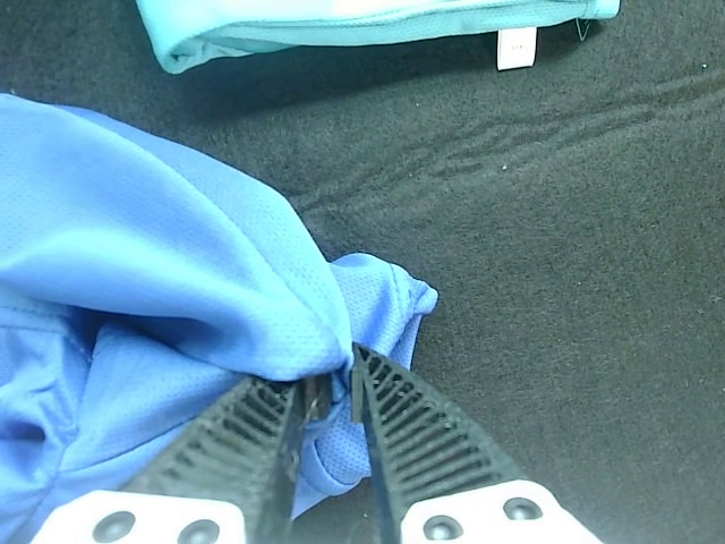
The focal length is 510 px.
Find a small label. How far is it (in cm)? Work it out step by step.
Location: (517, 44)
Edge pixels: (497, 49), (535, 49)
Span in pixels = 535 − 497 = 38 px
Physical span ≈ 1.4 cm
Distance from the camera = focal length × physical span ÷ span in pixels = 510 × 1.4 ÷ 38 = 18.8 cm
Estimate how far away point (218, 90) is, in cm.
18.7
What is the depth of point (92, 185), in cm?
11.9
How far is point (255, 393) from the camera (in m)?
0.11
